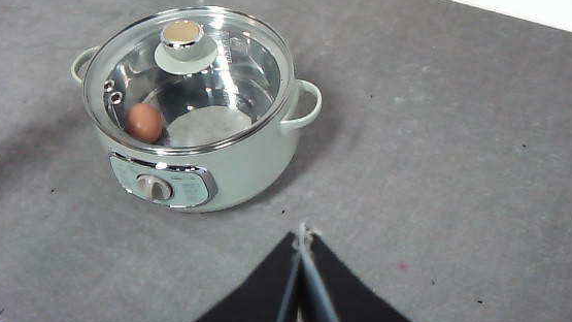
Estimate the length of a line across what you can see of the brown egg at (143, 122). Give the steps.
Physical span ≈ 4.5 cm
Edge pixels: (128, 121), (163, 124)
Apparent span = √((163 - 128)² + (124 - 121)²) = 35 px
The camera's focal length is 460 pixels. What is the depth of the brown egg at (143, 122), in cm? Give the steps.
Distance = focal length · physical span / apparent span = 460 · 4.5 / 35 = 59.1 cm
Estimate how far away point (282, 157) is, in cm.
55.6
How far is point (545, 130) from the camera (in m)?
0.652
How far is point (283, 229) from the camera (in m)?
0.563
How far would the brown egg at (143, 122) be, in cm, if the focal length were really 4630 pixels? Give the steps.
Distance = focal length · physical span / apparent span = 4630 · 4.5 / 35 = 595.3 cm
